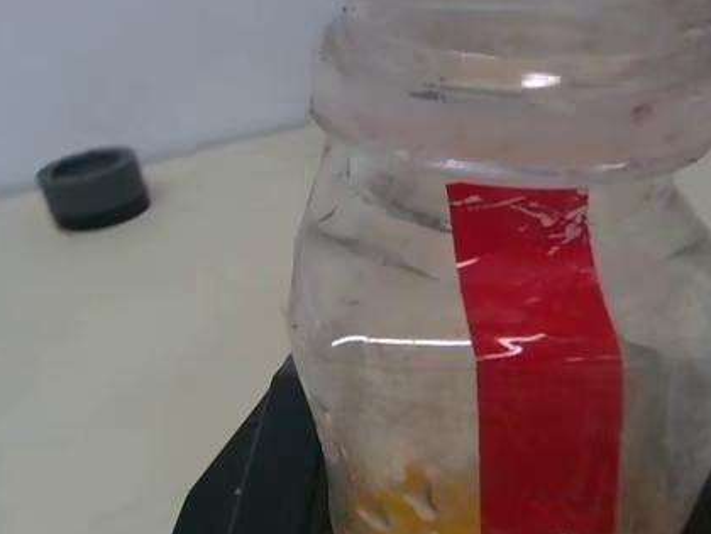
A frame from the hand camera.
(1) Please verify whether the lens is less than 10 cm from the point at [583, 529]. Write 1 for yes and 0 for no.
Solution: 1
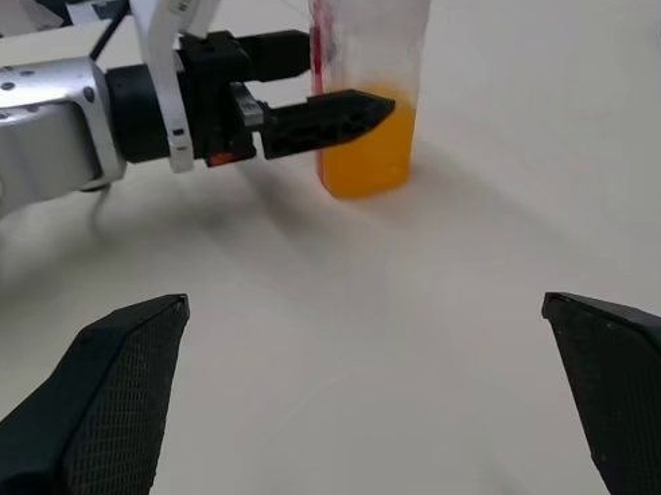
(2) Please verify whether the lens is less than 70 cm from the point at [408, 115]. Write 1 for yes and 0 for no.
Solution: 1
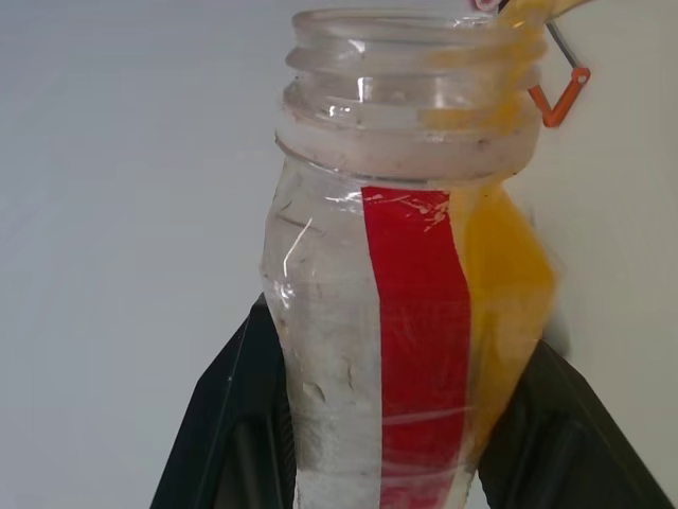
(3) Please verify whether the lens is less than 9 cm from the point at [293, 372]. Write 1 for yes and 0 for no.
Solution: 1
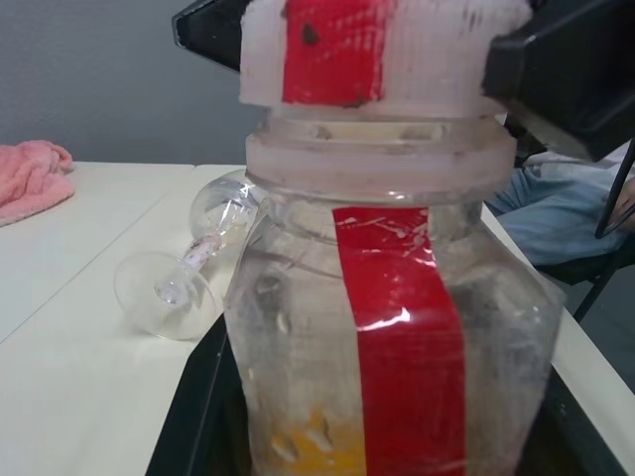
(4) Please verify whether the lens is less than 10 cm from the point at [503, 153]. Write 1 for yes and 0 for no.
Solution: 1
